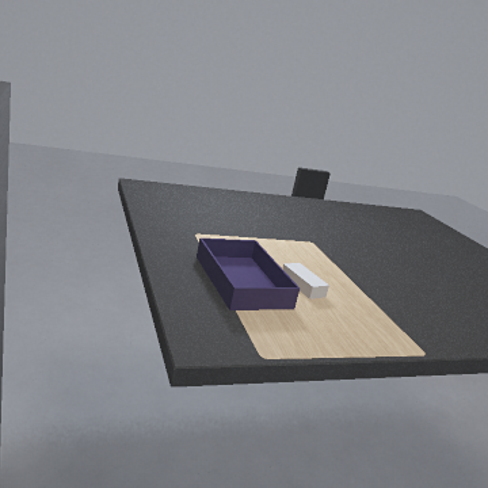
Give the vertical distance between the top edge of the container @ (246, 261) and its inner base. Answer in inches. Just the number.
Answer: 1.3
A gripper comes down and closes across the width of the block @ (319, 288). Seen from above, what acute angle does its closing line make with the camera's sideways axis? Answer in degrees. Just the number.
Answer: 34
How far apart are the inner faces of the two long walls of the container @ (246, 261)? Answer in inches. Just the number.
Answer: 4.0
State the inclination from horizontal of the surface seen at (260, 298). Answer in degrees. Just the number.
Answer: 90
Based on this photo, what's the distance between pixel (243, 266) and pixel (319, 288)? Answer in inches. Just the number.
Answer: 5.7
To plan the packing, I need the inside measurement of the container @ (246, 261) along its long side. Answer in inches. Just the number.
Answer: 7.0
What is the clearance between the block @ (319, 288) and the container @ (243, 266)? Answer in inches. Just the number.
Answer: 1.2
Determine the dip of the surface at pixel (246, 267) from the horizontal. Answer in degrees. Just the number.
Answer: 0
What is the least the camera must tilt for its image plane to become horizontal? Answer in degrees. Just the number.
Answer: 69
